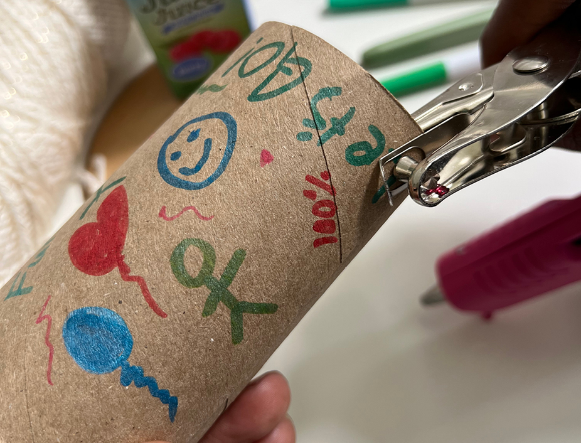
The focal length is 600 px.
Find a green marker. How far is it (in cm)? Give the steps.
Pixel: (428, 41)
Edges: (361, 63), (489, 18)
Size in the image = sqrt((489 - 361)^2 + (63 - 18)^2) = 136 px
Actual size: about 6.3 cm
Depth = focal length * actual size / size in the image = 600 * 6.3 / 136 = 27.8 cm
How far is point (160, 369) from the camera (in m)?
0.143
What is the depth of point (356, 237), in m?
0.153
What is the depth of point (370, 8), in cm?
31.1
